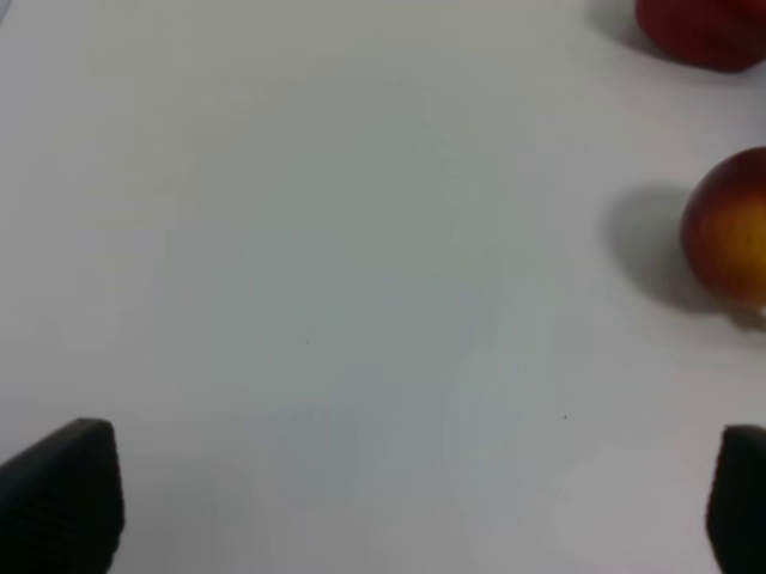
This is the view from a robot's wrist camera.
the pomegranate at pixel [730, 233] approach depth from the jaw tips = 23.4 cm
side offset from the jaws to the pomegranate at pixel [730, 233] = right 16.3 cm
